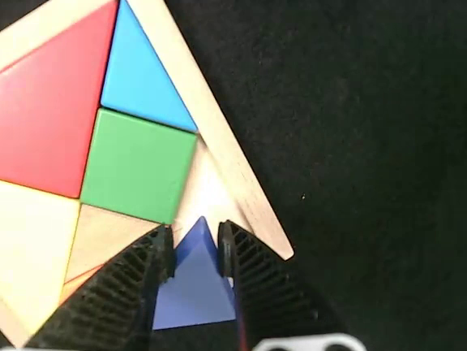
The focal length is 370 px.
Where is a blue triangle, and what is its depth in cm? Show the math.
Position in the image: (138, 88)
Edges: (101, 97), (161, 64)
Apparent span = √((161 − 101)² + (97 − 64)²) = 68 px
Real span ≈ 2.4 cm
Distance = focal length × real span ÷ apparent span = 370 × 2.4 ÷ 68 = 13.1 cm
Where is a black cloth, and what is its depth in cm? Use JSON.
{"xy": [340, 92], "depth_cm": 13.9}
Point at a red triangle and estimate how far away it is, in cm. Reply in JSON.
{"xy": [21, 128], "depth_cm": 13.5}
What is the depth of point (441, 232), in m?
0.159
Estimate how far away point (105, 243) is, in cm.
15.1
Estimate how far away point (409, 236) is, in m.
0.158
